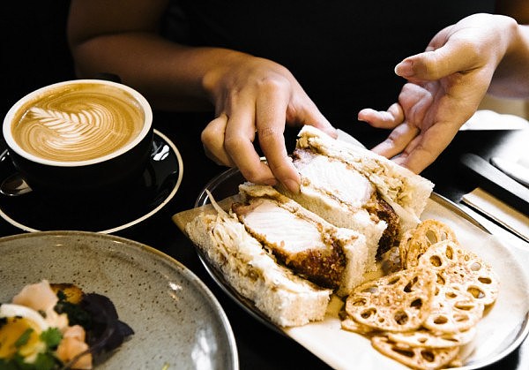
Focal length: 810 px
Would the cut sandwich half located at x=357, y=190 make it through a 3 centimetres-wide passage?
nope
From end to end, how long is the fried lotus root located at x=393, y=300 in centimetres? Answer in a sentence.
The estimated length of the fried lotus root located at x=393, y=300 is 5.7 centimetres.
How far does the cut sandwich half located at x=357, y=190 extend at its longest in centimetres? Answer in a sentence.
Tip to tip, the cut sandwich half located at x=357, y=190 measures about 10.2 centimetres.
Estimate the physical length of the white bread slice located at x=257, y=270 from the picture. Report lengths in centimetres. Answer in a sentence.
The estimate for the length of the white bread slice located at x=257, y=270 is 10.3 centimetres.
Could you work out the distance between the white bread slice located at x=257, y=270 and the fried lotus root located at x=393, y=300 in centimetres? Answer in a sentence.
In the real scene, the white bread slice located at x=257, y=270 and the fried lotus root located at x=393, y=300 are separated by 8.9 centimetres, point to point.
